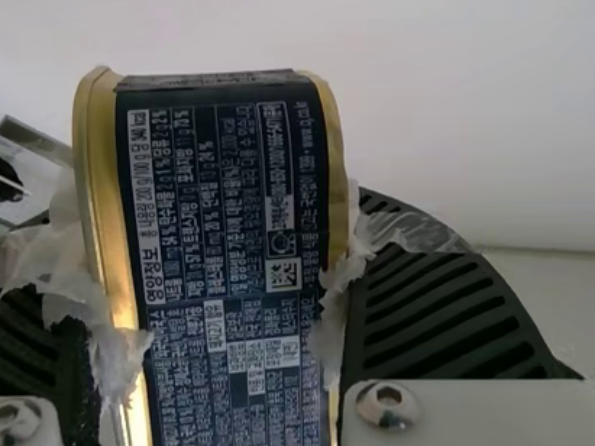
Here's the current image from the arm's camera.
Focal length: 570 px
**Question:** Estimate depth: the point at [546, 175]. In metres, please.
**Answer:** 1.003 metres

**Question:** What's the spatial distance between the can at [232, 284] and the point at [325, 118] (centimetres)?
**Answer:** 3.5 centimetres

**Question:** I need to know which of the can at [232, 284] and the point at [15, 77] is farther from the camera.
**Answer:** the point at [15, 77]

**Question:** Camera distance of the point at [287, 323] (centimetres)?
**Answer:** 11.0 centimetres

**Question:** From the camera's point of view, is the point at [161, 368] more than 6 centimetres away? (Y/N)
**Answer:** Y

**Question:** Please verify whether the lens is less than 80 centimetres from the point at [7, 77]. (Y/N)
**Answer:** N

